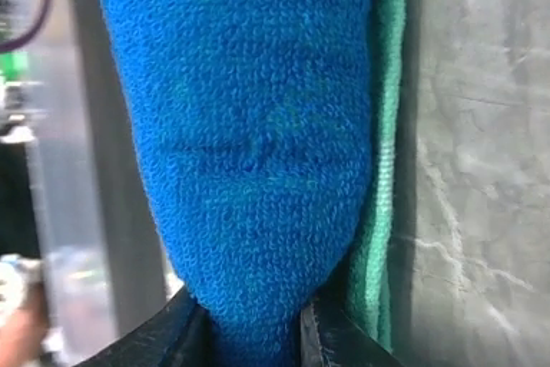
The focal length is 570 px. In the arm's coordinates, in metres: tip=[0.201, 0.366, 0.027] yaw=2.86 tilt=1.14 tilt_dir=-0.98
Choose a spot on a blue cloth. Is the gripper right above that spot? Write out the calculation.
Blue cloth: pixel (235, 12)
Spot straight below the gripper: (318, 266)
Offset right in the picture ≈ 0.029 m (as if seen from straight overhead; perspective puts the point's pixel left of the landing spot)
Offset up in the picture ≈ 0.064 m
Picture right, in the arm's axes = (cos(yaw), sin(yaw)) = (cos(2.86), sin(2.86)) = (-0.961, 0.278)
Picture up, in the arm's axes = (-sin(yaw), cos(yaw)) = (-0.278, -0.961)
Move = offset right × picture right + offset up × picture up = 0.029 × (-0.961, 0.278) + 0.064 × (-0.278, -0.961) = (-0.046, -0.053) m
Target = tip + move = (0.201, 0.366) + (-0.046, -0.053) = (0.155, 0.313) m
Distance to move = √((-0.046)² + (-0.053)²) = 0.070 m
Lined up (within 0.02 m)? 0.070 ≥ 0.02, so no
